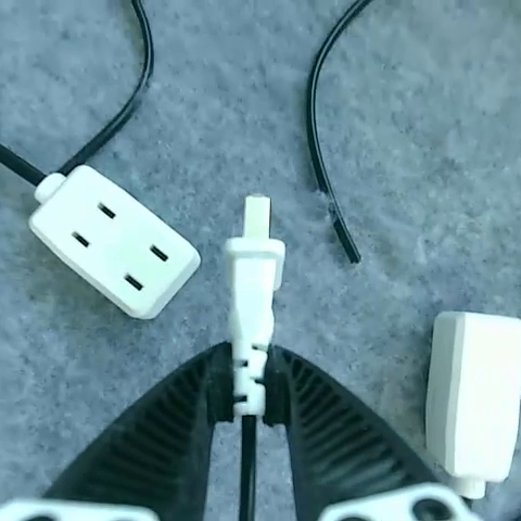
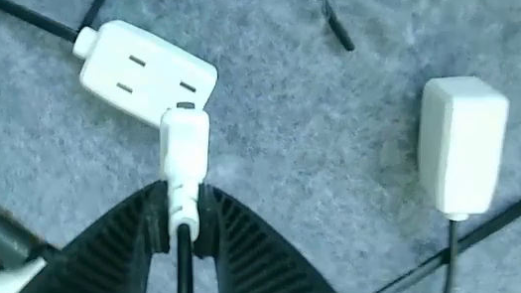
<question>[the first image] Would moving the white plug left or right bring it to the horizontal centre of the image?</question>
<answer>Right</answer>
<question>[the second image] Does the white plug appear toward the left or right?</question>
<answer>Right</answer>
